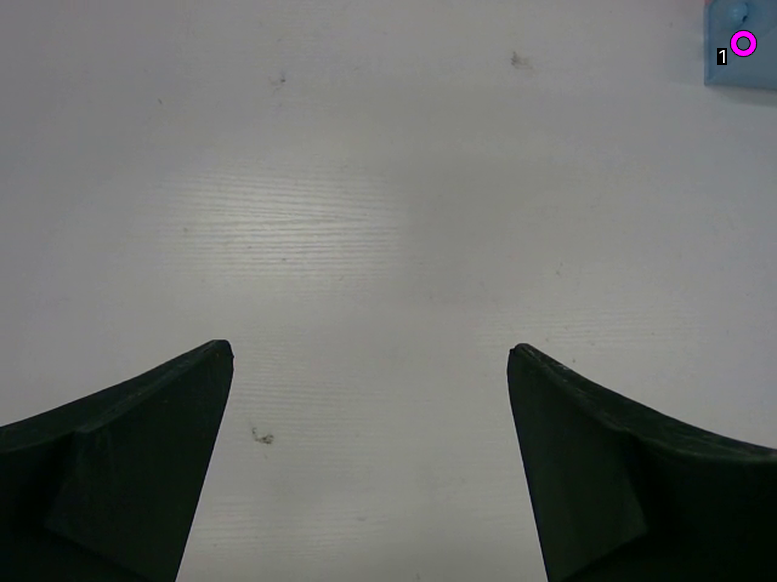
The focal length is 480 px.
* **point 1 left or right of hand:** right
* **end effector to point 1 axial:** 29.6 centimeters
